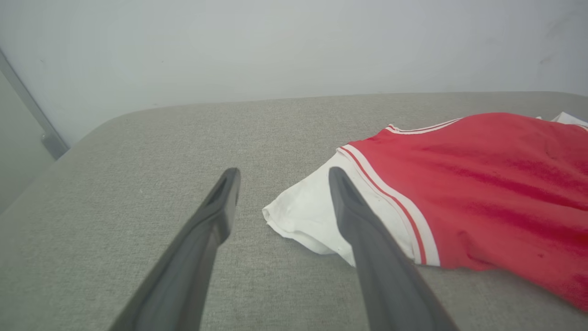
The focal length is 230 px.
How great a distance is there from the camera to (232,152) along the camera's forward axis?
29.8cm

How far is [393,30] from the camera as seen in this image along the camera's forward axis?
53.4 cm

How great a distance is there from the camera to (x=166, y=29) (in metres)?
0.51

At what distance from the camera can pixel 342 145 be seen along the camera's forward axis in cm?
30.0

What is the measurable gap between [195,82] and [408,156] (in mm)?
545

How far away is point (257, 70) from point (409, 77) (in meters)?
0.41

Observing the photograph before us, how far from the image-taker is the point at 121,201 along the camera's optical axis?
0.24 meters

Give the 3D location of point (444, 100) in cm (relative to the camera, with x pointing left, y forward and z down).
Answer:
(-28.7, 41.3, -10.9)

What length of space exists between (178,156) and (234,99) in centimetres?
35.8

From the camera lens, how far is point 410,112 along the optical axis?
37.2 cm

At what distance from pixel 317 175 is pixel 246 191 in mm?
80

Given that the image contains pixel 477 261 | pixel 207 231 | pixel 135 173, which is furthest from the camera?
pixel 135 173

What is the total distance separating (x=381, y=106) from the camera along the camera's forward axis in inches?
15.66

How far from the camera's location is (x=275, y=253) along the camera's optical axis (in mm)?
193

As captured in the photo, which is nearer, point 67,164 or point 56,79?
point 67,164

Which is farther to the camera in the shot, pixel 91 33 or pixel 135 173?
pixel 91 33

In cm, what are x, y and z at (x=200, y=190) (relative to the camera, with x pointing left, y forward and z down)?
(10.2, 24.8, 3.5)

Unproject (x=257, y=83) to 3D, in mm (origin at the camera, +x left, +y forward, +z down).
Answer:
(94, 596, -200)

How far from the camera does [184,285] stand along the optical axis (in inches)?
2.30

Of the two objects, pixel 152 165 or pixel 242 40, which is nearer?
pixel 152 165

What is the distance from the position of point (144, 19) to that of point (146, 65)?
0.348 feet

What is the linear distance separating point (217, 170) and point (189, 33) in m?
0.42

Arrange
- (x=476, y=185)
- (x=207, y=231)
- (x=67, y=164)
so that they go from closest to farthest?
(x=207, y=231) → (x=476, y=185) → (x=67, y=164)
